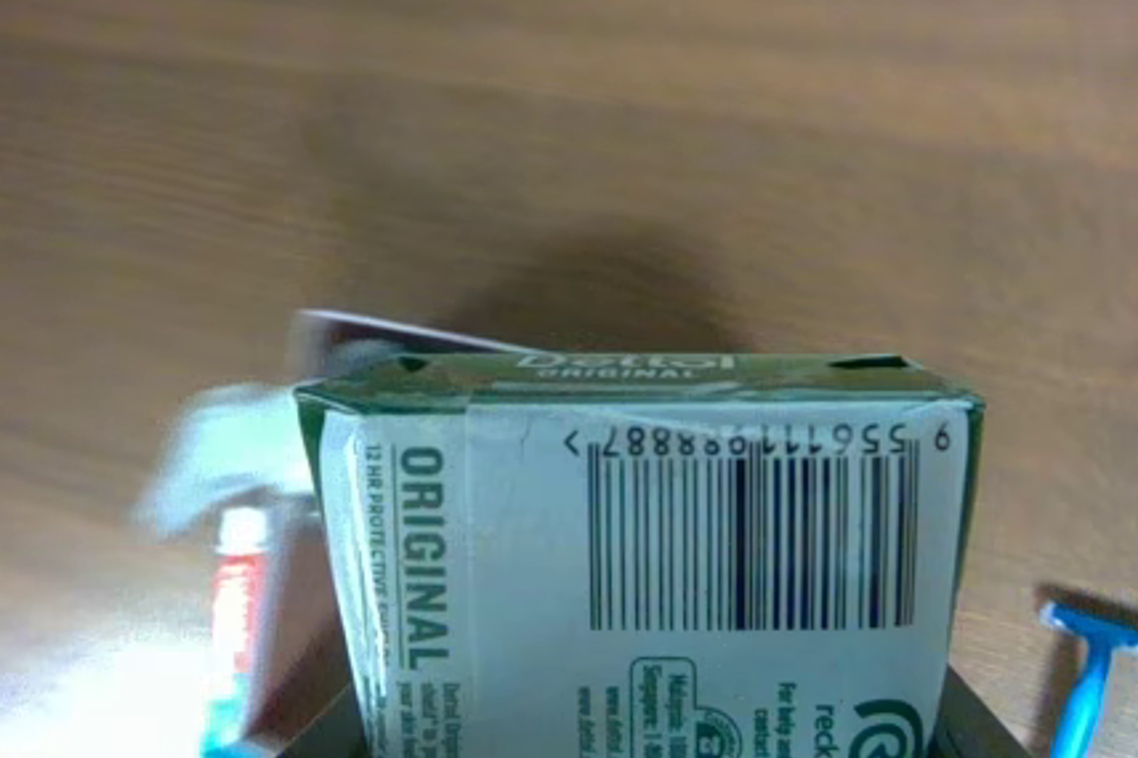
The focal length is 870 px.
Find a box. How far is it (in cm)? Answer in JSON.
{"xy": [652, 533], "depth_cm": 6.5}
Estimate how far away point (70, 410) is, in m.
0.518
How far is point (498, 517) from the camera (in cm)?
6.5
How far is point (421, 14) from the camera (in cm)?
47.0
